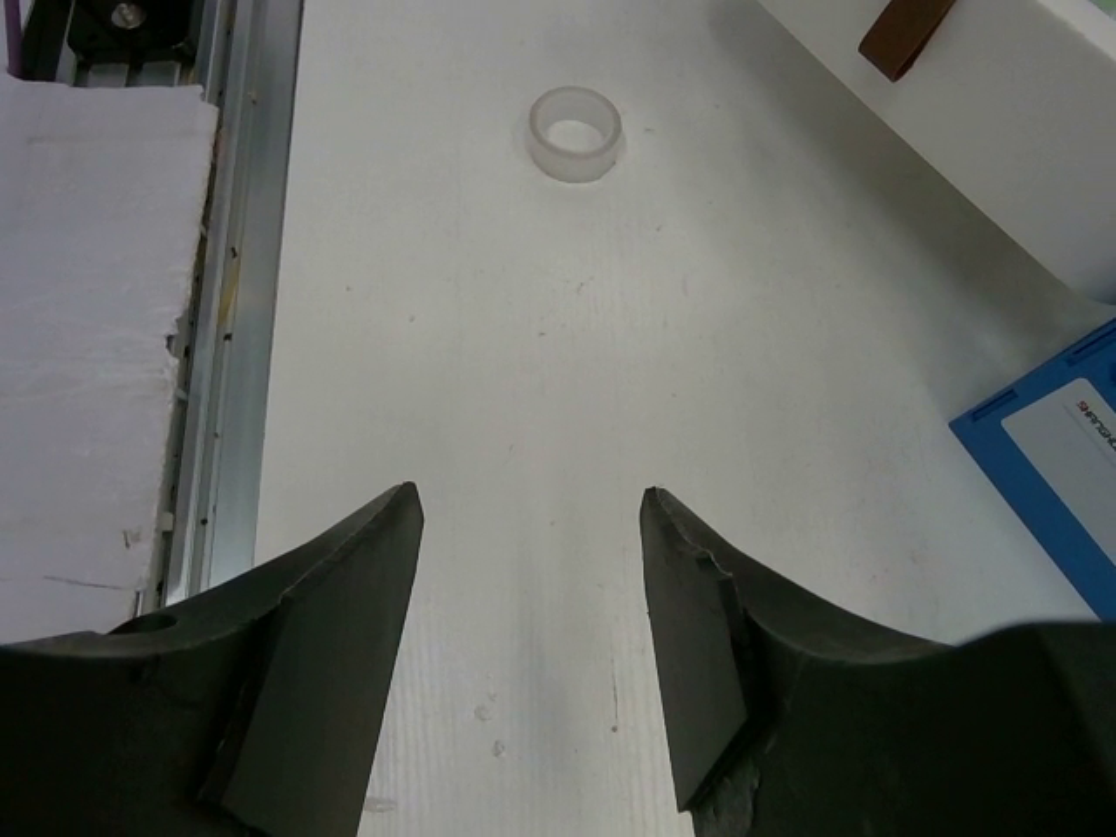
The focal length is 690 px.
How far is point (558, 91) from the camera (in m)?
0.374
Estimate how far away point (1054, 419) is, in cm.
27.5
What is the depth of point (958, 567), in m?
0.308
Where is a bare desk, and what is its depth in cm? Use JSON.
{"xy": [523, 506], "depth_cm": 31.3}
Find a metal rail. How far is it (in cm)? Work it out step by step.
Location: (244, 264)
Edge pixels: (203, 296), (276, 303)
Size in the image = √((276 − 203)² + (303 − 296)²) = 73 px
Actual size ≈ 4.0 cm
Distance = focal length × actual size ÷ size in the image = 690 × 4.0 ÷ 73 = 37.8 cm
